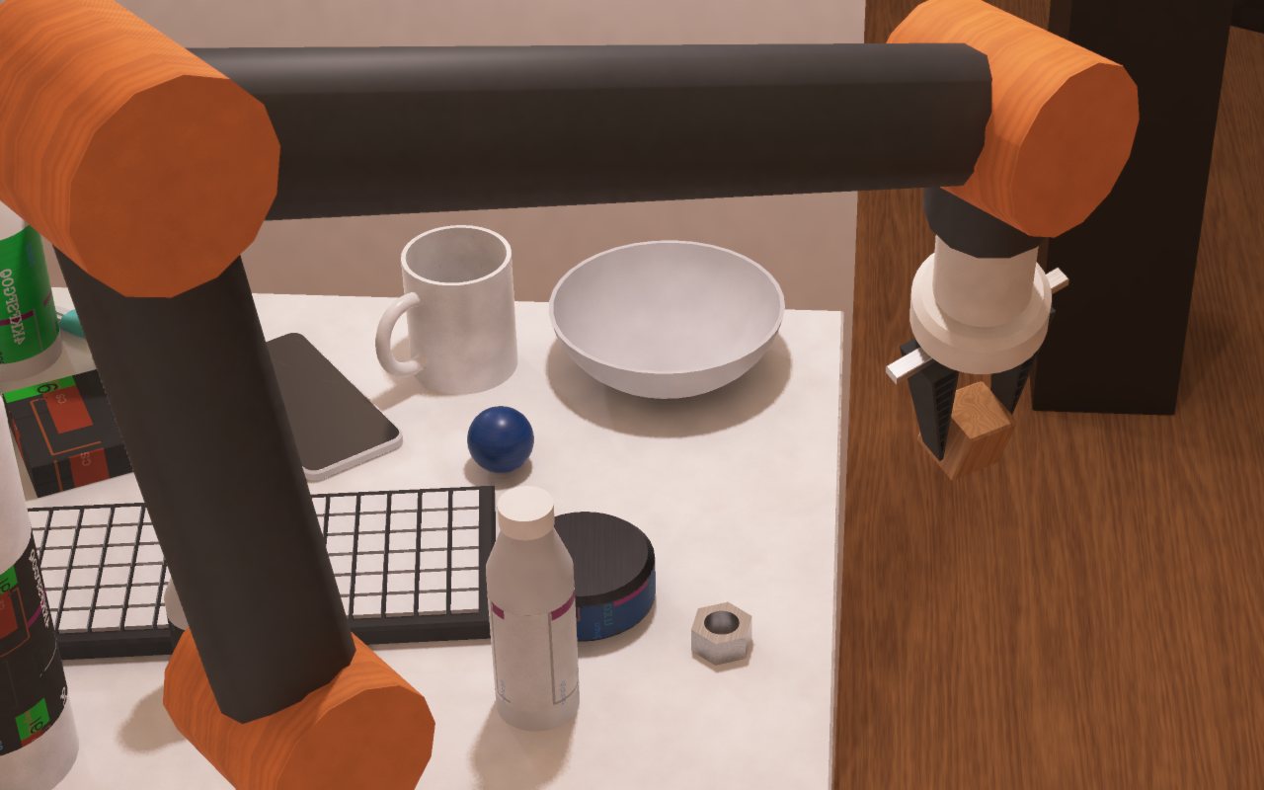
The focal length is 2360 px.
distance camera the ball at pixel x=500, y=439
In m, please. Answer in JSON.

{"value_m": 1.48}

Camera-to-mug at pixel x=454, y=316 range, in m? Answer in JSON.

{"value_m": 1.54}

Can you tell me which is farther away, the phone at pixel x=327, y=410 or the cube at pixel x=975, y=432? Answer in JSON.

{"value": "phone"}

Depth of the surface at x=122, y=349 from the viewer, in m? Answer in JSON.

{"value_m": 0.90}

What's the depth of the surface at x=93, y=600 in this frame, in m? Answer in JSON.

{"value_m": 1.40}

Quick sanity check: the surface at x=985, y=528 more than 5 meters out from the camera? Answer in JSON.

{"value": false}

